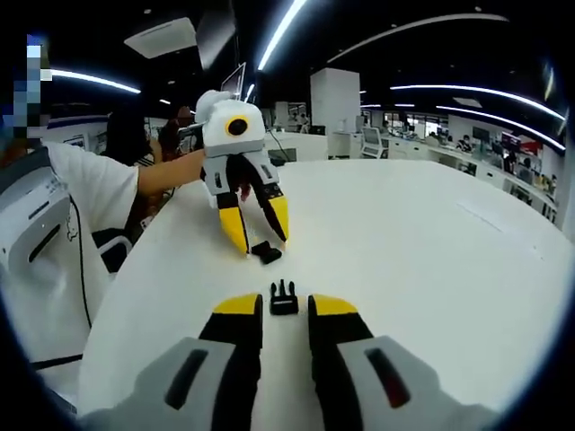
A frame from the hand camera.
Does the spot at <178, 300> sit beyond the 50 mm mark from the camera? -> Yep
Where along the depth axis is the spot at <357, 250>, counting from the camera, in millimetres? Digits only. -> 188
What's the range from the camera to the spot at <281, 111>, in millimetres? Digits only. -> 5104
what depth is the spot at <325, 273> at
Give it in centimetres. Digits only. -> 16.3
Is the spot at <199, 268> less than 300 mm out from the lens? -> Yep
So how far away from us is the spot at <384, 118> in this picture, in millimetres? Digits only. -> 4735
